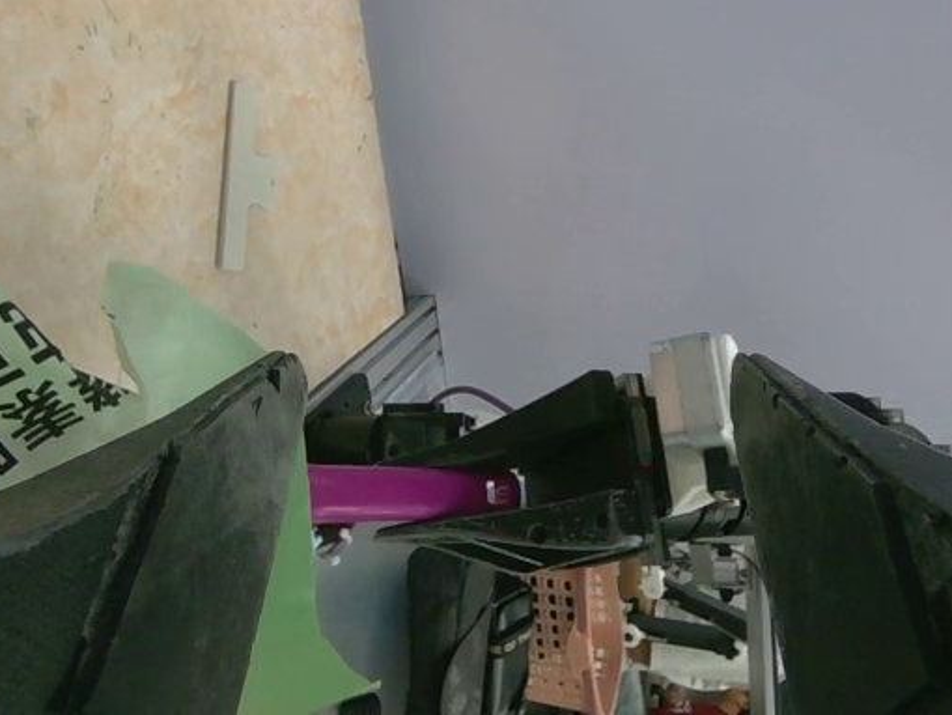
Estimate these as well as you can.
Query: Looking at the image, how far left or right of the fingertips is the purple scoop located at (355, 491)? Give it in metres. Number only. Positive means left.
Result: 0.067
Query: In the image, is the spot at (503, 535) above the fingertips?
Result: no
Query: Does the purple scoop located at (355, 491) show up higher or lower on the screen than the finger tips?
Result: lower
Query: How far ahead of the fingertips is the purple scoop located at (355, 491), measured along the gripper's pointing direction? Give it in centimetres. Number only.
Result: 6.3
